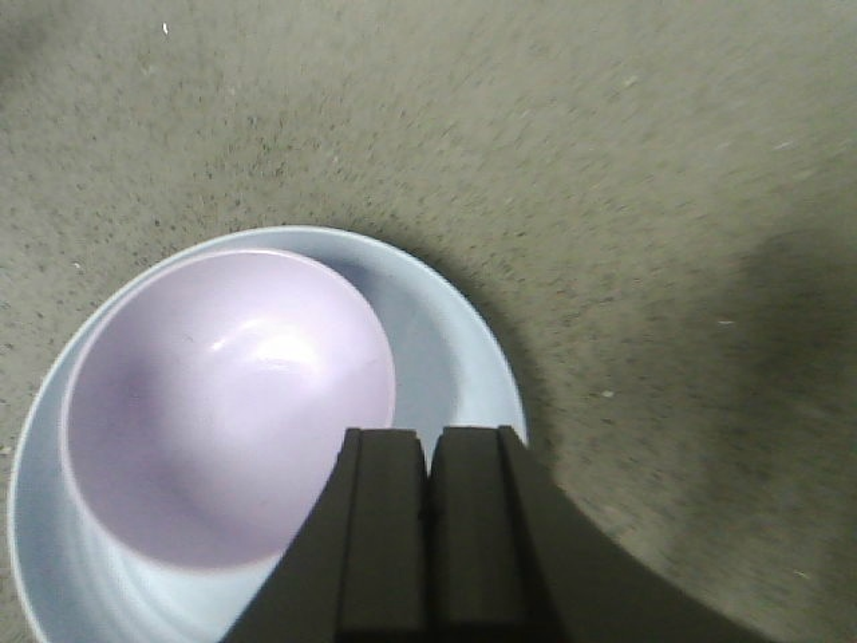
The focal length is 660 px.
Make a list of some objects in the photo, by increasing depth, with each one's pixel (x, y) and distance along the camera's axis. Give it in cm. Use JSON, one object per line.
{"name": "light blue plate", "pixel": [74, 584], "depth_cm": 28.4}
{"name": "pink bowl", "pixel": [205, 417], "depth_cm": 31.9}

